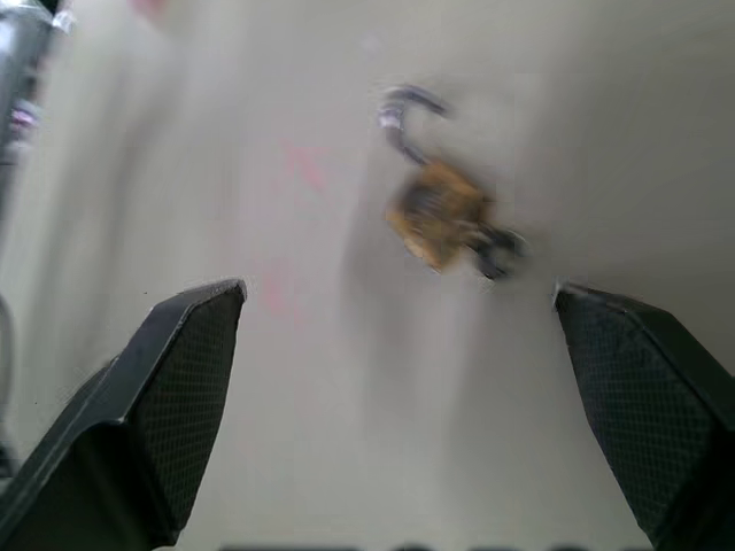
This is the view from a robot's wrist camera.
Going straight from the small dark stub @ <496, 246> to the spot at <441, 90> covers 50 mm.
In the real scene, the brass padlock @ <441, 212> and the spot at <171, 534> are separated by 89 mm, point to point.
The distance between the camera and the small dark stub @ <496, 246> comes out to 111 mm.
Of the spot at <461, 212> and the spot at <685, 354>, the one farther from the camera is the spot at <461, 212>.
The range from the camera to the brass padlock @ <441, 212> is 118 mm.
